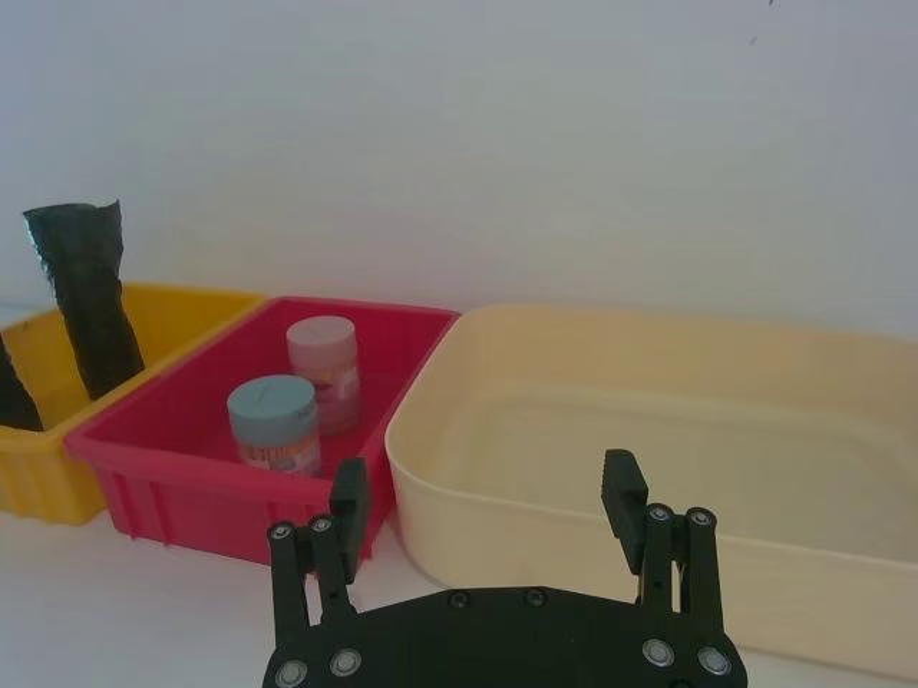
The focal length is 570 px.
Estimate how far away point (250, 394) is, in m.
0.330
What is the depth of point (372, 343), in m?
0.501
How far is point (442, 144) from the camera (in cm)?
49.1
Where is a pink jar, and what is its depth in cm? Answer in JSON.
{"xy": [323, 340], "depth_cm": 40.3}
